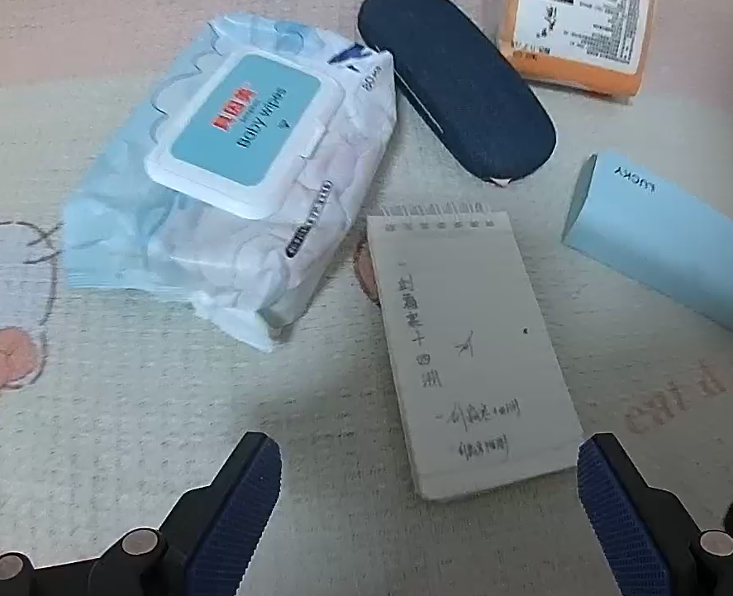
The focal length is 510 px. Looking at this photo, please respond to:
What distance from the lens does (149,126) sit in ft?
0.652

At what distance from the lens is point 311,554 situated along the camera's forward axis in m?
0.176

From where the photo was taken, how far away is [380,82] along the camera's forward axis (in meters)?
0.237

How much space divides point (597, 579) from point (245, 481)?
0.167m

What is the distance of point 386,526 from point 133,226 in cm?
14.9

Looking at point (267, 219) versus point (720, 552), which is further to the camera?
point (267, 219)

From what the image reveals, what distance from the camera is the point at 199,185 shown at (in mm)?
193

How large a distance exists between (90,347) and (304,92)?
0.151 metres

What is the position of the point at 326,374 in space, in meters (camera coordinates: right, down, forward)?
(-0.017, 0.032, 0.213)

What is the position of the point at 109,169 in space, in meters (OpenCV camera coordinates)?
(-0.107, -0.052, 0.186)

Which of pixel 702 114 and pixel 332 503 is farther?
pixel 702 114

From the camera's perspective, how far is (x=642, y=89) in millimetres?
355

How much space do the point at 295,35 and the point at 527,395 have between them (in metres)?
0.206

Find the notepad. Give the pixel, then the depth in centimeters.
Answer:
[474,354], 21.5 centimeters

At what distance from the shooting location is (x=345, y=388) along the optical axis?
0.692ft

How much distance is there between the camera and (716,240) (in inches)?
9.40

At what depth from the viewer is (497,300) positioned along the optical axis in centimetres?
22.9

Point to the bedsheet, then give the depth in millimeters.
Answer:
[117, 403], 194 millimeters

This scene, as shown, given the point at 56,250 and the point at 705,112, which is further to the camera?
the point at 705,112
